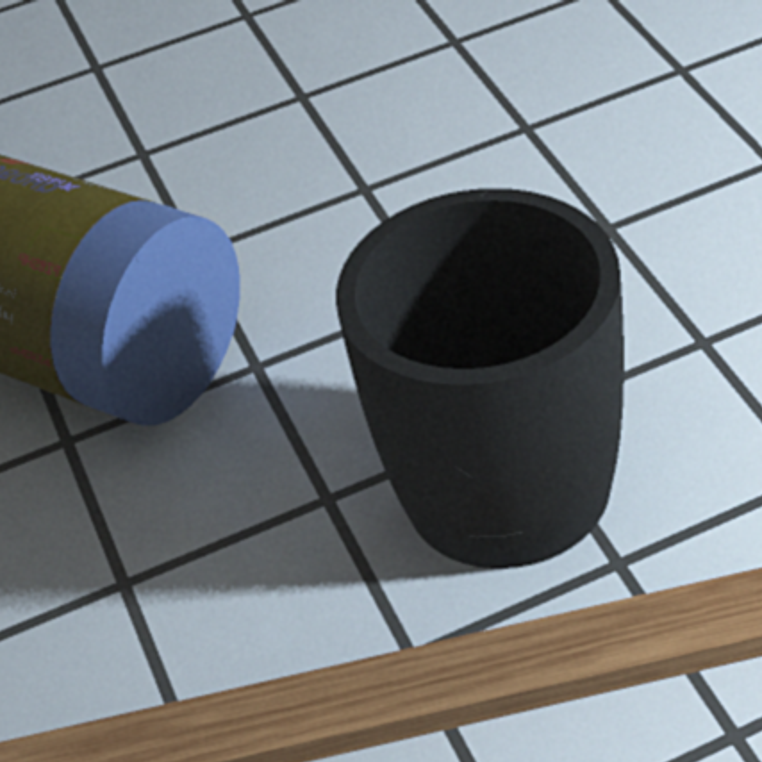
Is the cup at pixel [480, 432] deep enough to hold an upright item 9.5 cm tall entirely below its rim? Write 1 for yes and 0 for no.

0

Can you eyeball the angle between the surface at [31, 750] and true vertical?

~90 deg.

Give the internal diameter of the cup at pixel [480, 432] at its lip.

~4.9 cm.

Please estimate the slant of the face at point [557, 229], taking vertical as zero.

~0 deg.

